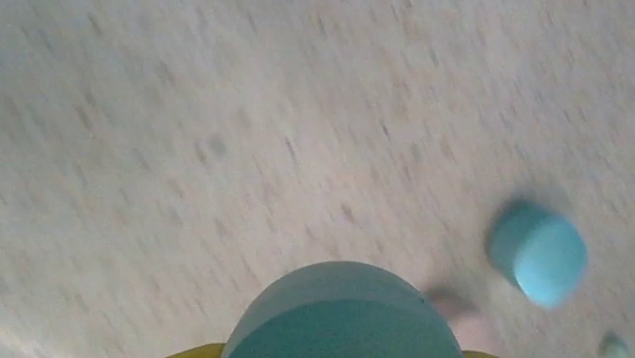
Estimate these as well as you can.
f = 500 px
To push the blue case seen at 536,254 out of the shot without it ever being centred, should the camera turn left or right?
left
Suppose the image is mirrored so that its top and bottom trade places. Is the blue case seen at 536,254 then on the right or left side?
right
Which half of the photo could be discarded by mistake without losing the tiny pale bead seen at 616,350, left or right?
left
